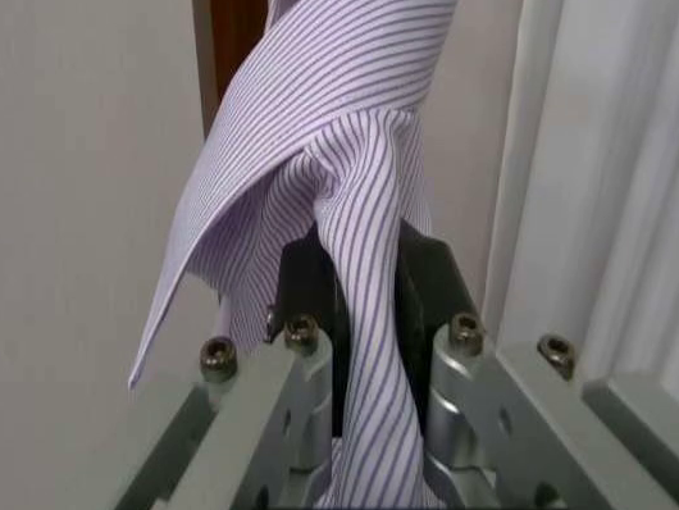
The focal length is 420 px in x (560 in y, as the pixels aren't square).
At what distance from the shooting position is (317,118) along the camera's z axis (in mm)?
121

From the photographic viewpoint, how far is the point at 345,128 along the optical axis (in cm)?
11.8

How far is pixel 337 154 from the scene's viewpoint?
0.392 feet

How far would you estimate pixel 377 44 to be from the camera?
0.391ft
